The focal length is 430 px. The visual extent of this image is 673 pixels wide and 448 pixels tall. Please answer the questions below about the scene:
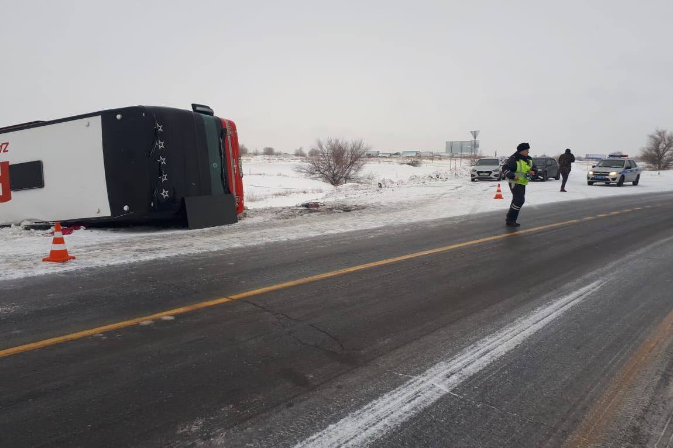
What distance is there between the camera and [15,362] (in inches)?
127

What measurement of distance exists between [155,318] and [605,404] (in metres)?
3.77

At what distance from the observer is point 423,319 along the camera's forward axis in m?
4.18

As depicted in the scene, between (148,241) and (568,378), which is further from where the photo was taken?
(148,241)

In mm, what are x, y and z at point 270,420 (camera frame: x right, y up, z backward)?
(-393, -1161, -2535)

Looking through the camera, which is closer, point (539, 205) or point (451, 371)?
point (451, 371)

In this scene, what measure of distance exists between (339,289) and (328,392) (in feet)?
7.74

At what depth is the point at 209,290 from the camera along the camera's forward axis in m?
5.09

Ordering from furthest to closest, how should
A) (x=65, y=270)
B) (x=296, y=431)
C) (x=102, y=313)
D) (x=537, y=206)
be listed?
(x=537, y=206)
(x=65, y=270)
(x=102, y=313)
(x=296, y=431)

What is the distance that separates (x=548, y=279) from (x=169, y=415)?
16.3 feet

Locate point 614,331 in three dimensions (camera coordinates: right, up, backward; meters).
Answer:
(2.56, -0.99, -3.95)

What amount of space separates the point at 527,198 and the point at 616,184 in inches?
474

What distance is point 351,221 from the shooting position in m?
11.8

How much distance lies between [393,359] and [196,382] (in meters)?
1.46

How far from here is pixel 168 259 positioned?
6.86 meters

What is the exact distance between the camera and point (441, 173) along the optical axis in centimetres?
3516

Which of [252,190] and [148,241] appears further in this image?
[252,190]

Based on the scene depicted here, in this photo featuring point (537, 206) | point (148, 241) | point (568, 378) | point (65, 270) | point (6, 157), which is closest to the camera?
point (568, 378)

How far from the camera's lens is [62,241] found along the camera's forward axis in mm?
6723

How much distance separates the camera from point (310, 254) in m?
7.23

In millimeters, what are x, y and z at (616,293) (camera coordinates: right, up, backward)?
(3343, -828, -5117)

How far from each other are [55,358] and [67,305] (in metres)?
1.46

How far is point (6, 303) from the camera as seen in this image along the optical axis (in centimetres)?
460
